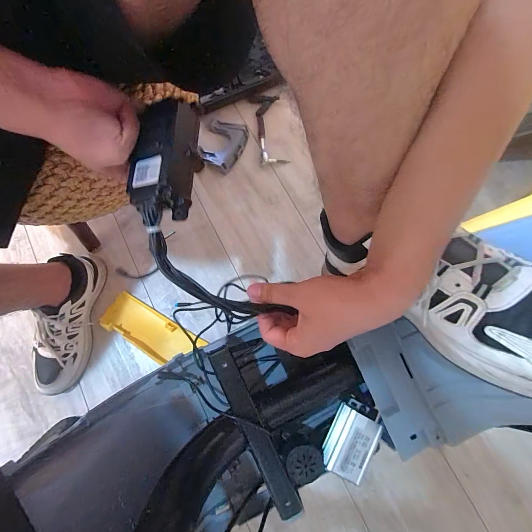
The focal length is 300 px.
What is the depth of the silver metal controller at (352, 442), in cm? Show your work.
Edge pixels: (365, 406), (335, 474)
Real size across the line of sight ≈ 10.0 cm
Apparent size = √((365 − 335)² + (474 − 406)²) = 74 px
Depth = focal length × real size ÷ apparent size = 300 × 10.0 ÷ 74 = 40.5 cm
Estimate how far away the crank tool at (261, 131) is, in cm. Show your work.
Edge pixels: (263, 94), (273, 164)
Real size across the line of sight ≈ 18.2 cm
Apparent size = √((273 − 263)² + (164 − 94)²) = 71 px
Depth = focal length × real size ÷ apparent size = 300 × 18.2 ÷ 71 = 76.9 cm
